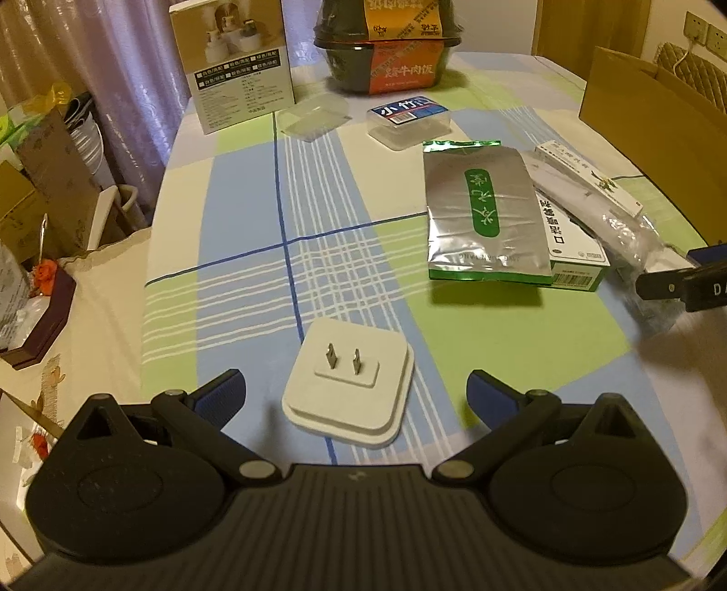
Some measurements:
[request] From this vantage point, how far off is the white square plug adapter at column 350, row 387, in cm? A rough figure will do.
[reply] 16 cm
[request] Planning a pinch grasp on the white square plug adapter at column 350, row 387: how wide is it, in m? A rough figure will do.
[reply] 0.06 m
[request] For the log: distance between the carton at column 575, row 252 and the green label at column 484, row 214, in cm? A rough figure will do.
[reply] 7 cm
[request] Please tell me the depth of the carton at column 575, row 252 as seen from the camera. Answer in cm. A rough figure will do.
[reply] 20 cm
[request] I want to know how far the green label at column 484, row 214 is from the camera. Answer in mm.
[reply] 207 mm
